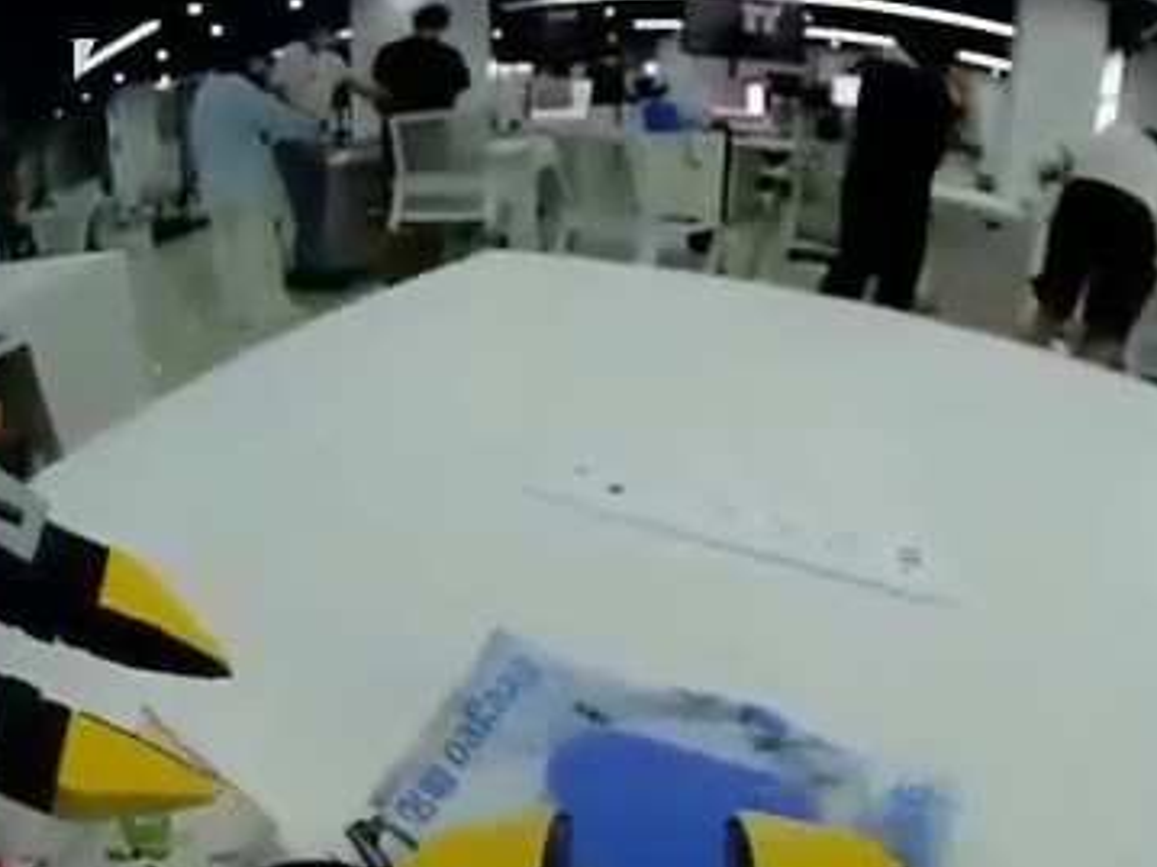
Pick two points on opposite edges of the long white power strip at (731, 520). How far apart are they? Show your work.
Physical span ≈ 26.9 cm
Edge pixels: (555, 475), (952, 578)
Span in the image = √((952 - 555)² + (578 - 475)²) = 410 px
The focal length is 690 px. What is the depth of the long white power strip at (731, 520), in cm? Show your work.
Depth = focal length · physical span / span in the image = 690 · 26.9 / 410 = 45.3 cm
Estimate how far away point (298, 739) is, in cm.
27.4
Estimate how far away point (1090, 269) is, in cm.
165.5
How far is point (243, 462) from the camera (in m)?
0.477
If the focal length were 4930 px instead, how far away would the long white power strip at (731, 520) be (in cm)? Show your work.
Depth = focal length · physical span / span in the image = 4930 · 26.9 / 410 = 323.5 cm
